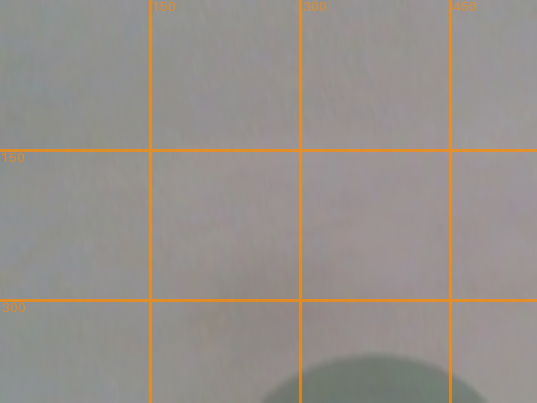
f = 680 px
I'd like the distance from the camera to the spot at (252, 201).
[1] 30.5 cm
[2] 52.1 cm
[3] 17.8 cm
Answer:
3
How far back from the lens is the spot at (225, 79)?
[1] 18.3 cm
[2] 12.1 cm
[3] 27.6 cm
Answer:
1
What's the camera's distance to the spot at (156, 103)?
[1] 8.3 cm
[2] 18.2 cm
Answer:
2
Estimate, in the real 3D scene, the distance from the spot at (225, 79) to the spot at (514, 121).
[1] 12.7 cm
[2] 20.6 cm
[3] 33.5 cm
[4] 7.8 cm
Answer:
4
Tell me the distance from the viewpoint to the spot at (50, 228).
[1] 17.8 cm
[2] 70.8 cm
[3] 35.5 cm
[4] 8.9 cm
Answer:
1
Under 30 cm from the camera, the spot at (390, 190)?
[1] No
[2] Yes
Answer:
2
